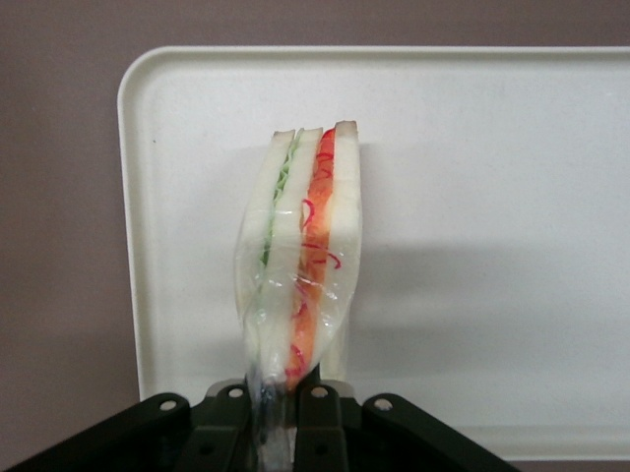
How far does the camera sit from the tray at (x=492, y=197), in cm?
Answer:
24.4 centimeters
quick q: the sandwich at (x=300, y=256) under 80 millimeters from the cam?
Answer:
No
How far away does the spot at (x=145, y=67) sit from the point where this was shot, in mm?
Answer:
226 millimeters
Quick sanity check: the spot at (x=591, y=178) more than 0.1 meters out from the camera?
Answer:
Yes
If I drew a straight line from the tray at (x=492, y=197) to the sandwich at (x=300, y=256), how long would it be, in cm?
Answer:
15.9 centimeters
